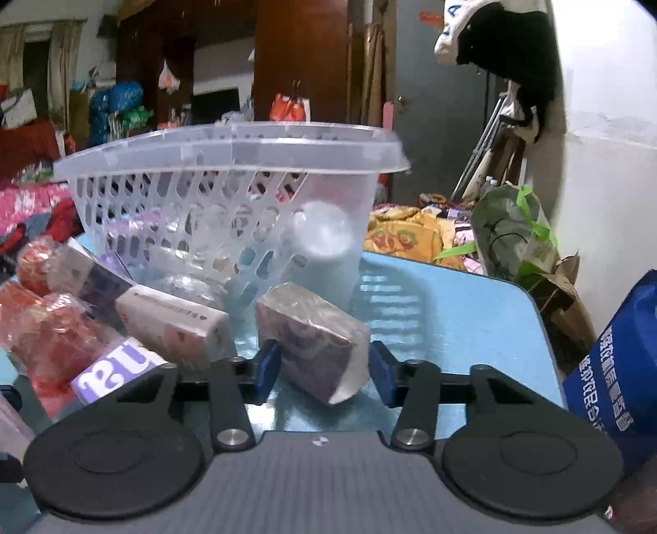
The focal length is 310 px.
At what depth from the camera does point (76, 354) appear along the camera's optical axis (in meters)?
0.104

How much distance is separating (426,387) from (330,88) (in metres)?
2.371

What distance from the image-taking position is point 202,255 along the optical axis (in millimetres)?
200

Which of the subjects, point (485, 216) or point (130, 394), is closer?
point (130, 394)

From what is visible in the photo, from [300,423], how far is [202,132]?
0.337 m

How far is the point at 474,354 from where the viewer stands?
0.199 m

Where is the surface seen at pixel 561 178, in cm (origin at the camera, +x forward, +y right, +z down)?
(77.8, 80.4, -33.0)

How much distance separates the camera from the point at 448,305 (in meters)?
0.248

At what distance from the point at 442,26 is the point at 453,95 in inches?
24.55

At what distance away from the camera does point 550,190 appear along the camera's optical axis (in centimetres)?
87.0

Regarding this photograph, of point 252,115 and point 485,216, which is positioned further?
point 252,115

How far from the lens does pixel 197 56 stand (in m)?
2.469

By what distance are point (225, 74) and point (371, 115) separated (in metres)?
1.598

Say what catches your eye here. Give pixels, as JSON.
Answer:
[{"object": "tilted plastic-wrapped box", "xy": [316, 345]}]

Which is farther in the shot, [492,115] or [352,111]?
[352,111]

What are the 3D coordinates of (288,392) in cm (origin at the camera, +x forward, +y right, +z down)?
(16.8, -2.2, 6.8)

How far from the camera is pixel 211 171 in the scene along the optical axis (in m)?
0.167

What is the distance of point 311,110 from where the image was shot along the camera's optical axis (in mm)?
2096
